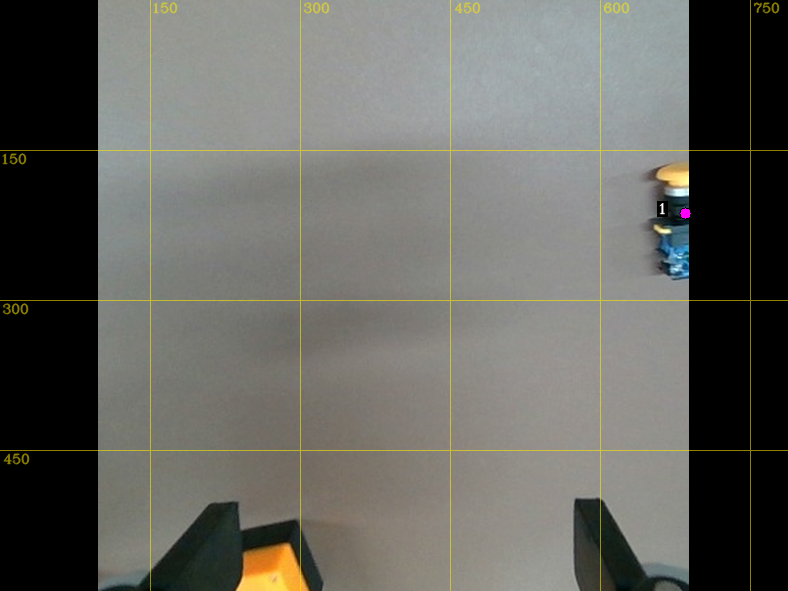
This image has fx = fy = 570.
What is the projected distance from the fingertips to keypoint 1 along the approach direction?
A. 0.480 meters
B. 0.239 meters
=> B
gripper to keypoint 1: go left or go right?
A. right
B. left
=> A
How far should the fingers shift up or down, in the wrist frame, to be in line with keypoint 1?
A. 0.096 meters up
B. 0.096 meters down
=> A
